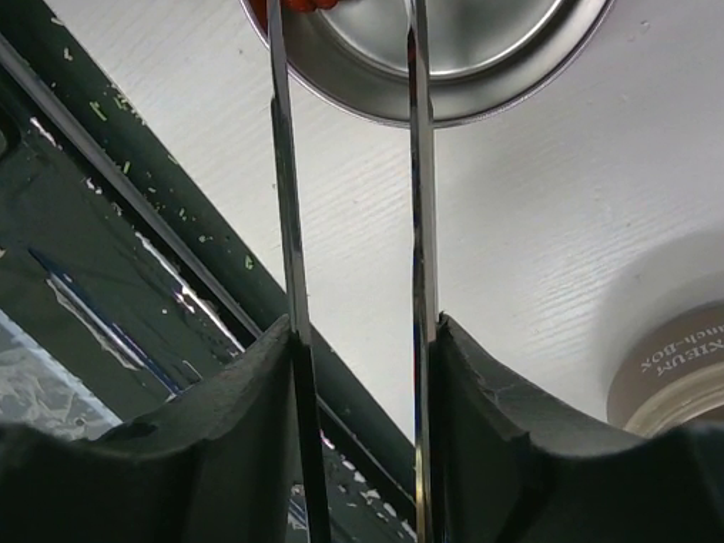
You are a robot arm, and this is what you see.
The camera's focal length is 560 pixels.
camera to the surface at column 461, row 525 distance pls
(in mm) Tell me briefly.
Somewhere near 95 mm.
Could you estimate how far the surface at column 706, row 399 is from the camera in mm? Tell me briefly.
The surface at column 706, row 399 sits about 205 mm away.
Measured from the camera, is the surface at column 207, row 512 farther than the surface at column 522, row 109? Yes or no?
No
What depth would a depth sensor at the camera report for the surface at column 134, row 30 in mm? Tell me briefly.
The camera is 224 mm from the surface at column 134, row 30.
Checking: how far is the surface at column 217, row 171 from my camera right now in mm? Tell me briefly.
It's about 252 mm away.
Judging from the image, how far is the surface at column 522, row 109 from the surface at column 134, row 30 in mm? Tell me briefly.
158 mm or so.
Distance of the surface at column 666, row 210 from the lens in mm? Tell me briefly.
The surface at column 666, row 210 sits about 221 mm away.
